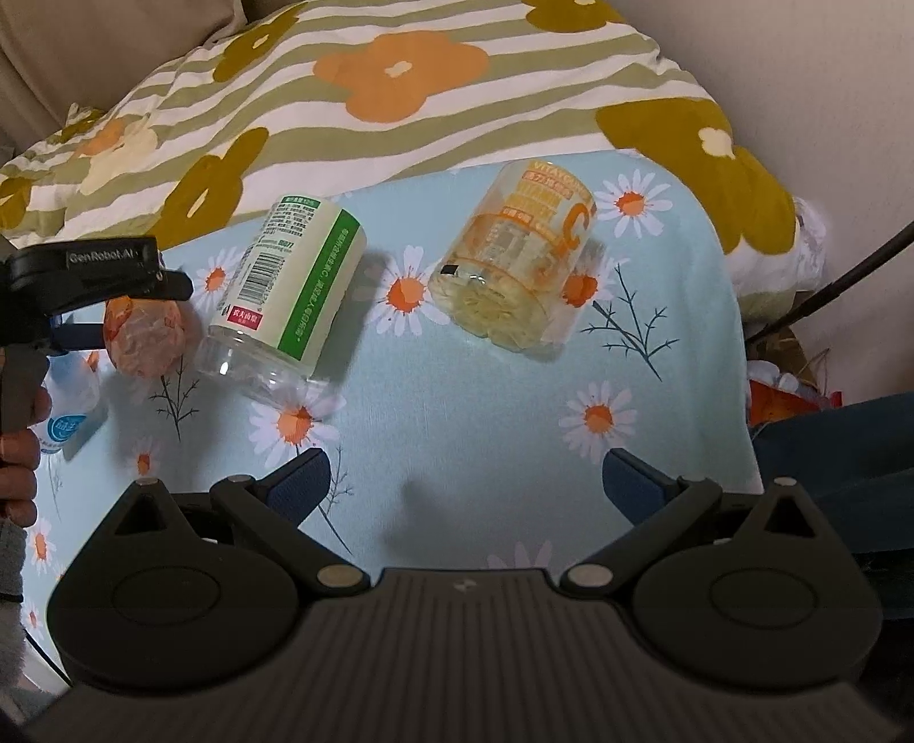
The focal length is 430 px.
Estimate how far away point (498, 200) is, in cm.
18.7
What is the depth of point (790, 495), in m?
0.068
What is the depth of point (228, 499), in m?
0.076
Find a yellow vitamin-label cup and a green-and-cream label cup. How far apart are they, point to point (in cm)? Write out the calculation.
Yellow vitamin-label cup: at (514, 258), depth ~ 17.5 cm
Green-and-cream label cup: at (292, 286), depth ~ 18.6 cm
Offset in the image plane ~ 10.2 cm
Depth offset = 18.6 - 17.5 = 1.1 cm
Total distance = sqrt(offset in the image plane**2 + depth offset**2) = sqrt(10.2**2 + 1.1**2) = 10.3 cm
